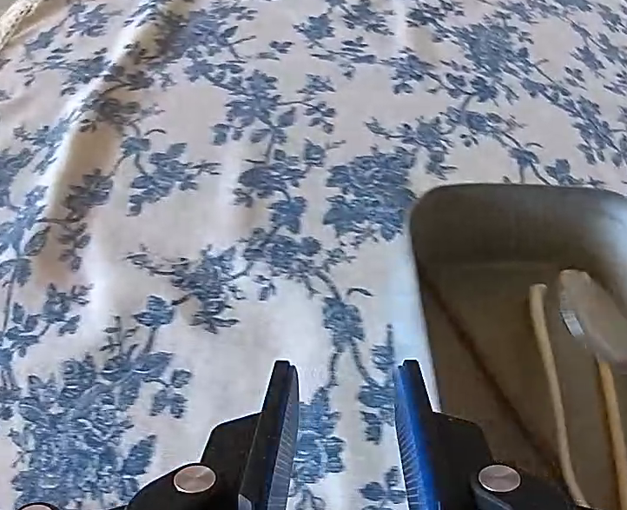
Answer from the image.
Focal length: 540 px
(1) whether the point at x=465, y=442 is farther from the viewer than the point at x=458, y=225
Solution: No
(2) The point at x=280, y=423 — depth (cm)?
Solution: Approximately 9.9 centimetres
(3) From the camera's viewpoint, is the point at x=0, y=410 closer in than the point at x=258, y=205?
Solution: Yes
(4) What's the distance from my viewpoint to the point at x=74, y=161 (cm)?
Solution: Approximately 28.5 centimetres
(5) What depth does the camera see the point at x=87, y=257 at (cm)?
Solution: Approximately 25.0 centimetres
